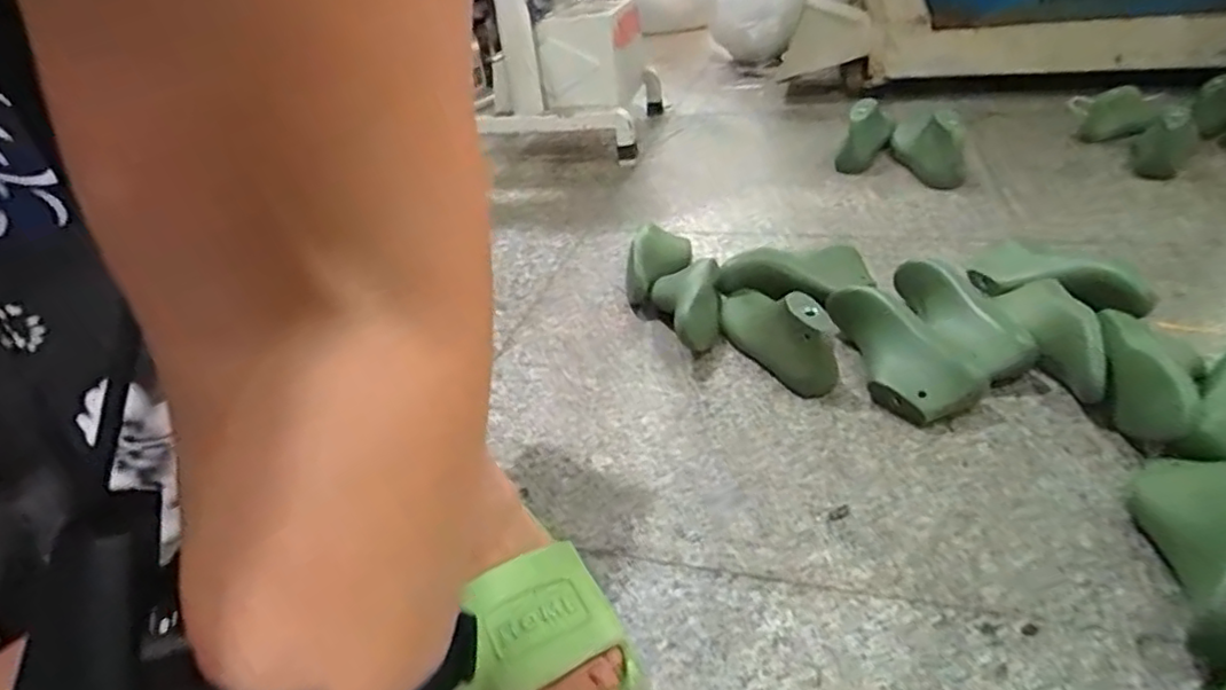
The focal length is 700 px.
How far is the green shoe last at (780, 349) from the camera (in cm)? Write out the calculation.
Edges: (720, 295), (836, 386)
Real size ≈ 15.5 cm
Size in pixels = √((836 − 720)² + (386 − 295)²) = 147 px
Depth = focal length × real size / size in pixels = 700 × 15.5 / 147 = 73.8 cm
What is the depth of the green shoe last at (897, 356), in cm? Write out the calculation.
Edges: (829, 296), (966, 409)
Real size ≈ 18.0 cm
Size in pixels = √((966 − 829)² + (409 − 296)²) = 178 px
Depth = focal length × real size / size in pixels = 700 × 18.0 / 178 = 70.8 cm
